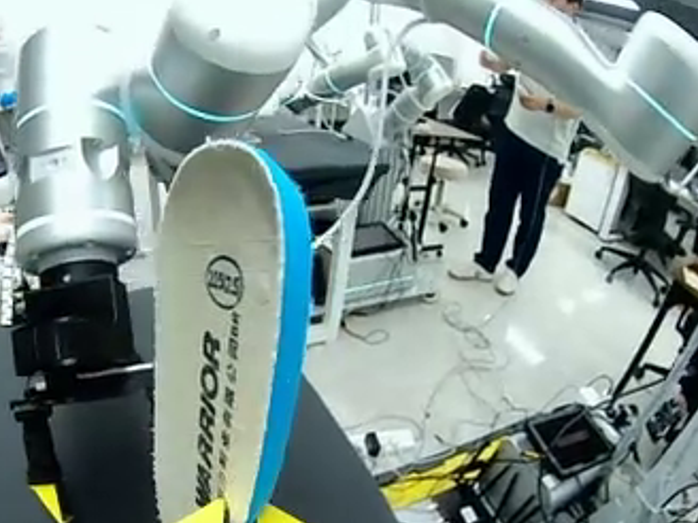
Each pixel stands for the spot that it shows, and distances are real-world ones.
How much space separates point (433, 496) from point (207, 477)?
3.940 ft

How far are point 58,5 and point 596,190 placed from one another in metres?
5.10

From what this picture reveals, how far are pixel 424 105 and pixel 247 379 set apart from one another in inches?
69.35

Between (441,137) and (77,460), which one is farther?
(441,137)

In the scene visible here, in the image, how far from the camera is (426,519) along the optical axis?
1.05 metres

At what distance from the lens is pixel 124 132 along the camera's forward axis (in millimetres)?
320

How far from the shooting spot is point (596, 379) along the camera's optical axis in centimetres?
193.2

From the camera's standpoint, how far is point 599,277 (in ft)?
9.73

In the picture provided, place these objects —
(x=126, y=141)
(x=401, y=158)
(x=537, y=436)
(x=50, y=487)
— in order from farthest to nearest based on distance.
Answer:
(x=401, y=158), (x=537, y=436), (x=126, y=141), (x=50, y=487)

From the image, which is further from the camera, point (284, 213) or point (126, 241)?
point (126, 241)

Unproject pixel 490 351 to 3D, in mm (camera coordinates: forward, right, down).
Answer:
(1952, 654, 380)

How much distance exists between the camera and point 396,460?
1.32m

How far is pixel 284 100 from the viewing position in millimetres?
1508

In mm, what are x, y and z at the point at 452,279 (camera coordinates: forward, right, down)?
(2479, 579, 85)

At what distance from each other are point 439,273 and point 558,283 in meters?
0.90

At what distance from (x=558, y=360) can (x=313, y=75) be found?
1.65 meters

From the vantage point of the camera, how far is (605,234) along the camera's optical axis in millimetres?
3614

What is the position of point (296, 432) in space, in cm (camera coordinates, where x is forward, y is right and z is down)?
(44.9, -5.2, 18.0)

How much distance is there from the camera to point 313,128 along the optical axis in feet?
5.87

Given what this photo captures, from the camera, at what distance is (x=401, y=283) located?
2.05m

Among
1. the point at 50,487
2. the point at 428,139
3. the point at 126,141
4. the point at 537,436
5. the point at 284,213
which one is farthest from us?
the point at 428,139

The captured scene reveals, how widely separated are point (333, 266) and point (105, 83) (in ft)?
4.61

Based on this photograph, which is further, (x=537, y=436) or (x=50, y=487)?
(x=537, y=436)
